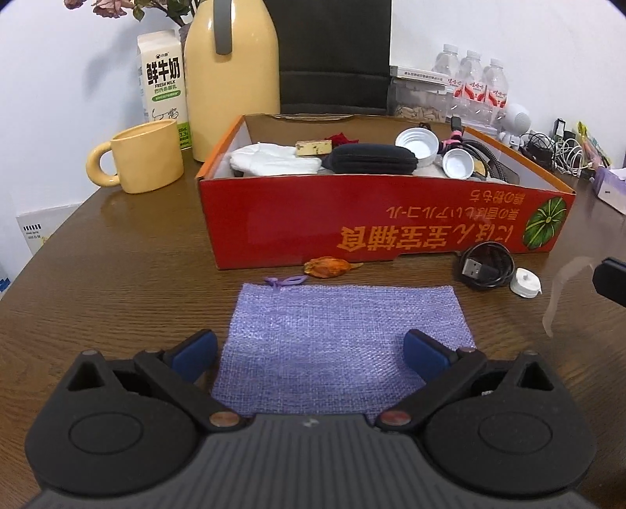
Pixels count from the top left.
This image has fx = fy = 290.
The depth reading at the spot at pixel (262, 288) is 7 inches.
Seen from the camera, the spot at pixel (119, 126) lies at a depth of 22 inches.
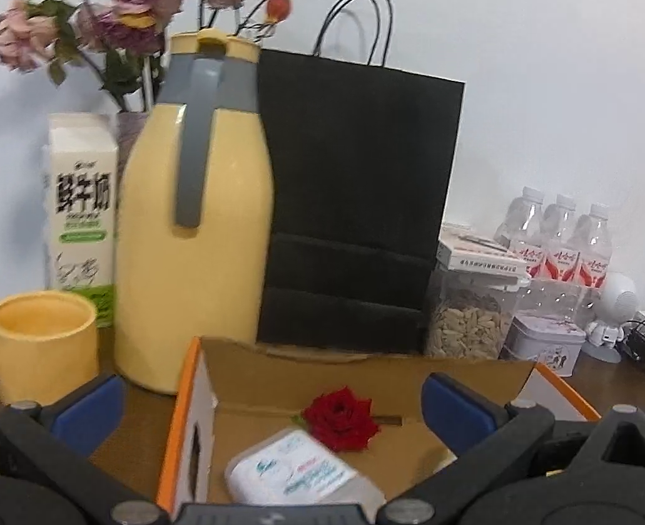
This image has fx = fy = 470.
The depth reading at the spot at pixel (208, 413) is 14 inches.
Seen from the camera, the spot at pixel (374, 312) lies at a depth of 21 inches.
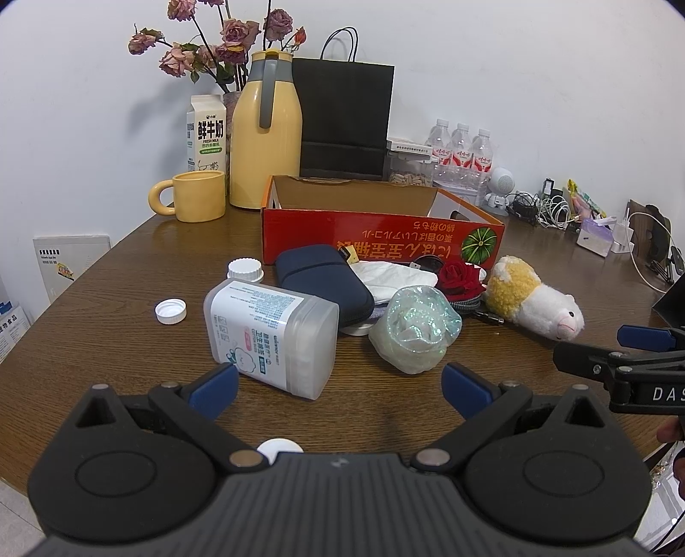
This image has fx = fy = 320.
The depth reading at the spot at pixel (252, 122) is 20 inches.
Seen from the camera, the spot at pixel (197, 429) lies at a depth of 3 inches.
